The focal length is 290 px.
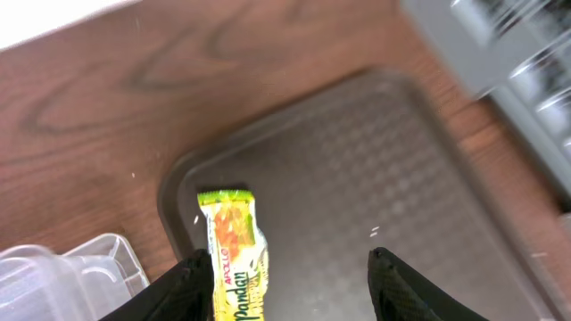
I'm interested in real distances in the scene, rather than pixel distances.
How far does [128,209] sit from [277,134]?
16.6 cm

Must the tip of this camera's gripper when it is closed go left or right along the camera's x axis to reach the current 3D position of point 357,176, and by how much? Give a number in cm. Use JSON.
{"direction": "right", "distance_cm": 7.3}

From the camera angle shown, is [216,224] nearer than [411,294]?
No

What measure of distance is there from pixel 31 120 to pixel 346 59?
351 millimetres

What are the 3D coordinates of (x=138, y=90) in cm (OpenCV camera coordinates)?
(-16.4, -7.8, 31.8)

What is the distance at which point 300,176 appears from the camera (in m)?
0.298

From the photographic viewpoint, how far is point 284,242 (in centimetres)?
28.1

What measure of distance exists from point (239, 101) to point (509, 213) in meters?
0.310

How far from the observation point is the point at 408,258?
282mm

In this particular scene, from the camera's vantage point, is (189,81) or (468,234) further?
(189,81)

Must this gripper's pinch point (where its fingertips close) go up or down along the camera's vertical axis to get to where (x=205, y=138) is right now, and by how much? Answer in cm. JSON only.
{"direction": "up", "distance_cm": 5.8}

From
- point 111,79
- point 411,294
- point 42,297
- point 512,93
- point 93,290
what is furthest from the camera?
point 111,79

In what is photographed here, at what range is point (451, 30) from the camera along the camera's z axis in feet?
1.035

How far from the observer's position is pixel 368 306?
0.885ft

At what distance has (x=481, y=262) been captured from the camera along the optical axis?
0.285 metres

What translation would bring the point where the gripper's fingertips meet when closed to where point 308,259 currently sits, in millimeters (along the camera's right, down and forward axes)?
(21, 61, 182)

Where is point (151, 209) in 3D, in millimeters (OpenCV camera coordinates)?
(-135, 47, 285)

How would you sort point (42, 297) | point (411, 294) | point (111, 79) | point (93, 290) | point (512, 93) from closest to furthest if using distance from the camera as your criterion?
point (411, 294) → point (42, 297) → point (93, 290) → point (512, 93) → point (111, 79)

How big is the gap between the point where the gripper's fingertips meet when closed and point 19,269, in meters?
0.184

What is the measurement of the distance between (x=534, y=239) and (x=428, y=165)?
0.129 metres

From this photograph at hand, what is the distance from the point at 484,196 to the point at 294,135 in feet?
0.688

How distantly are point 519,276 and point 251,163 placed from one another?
0.290 metres

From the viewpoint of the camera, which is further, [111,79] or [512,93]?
[111,79]

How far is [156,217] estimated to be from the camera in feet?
0.926

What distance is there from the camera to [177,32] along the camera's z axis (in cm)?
33.8

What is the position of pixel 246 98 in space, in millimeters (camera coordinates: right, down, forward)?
(-45, -70, 321)

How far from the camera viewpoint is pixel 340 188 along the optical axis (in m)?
0.297
